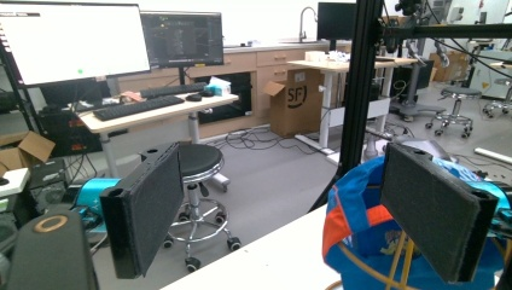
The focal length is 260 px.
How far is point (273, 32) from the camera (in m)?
3.236
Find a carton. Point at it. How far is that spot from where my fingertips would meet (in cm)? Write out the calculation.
Where the fingertips would meet: at (280, 159), depth ≈ 11.2 cm
Carton: at (296, 94), depth ≈ 244.6 cm
Forward = object depth − fingertip depth = 244.6 − 11.2 = 233.4 cm
Right of the fingertips ≈ 37.7 cm
Down from the fingertips ≈ -46.8 cm
Distance = √(forward² + right² + down²) = √(233.4² + 37.7² + (-46.8)²) = 241.0 cm
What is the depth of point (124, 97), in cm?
149.6
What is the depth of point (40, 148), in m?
2.019
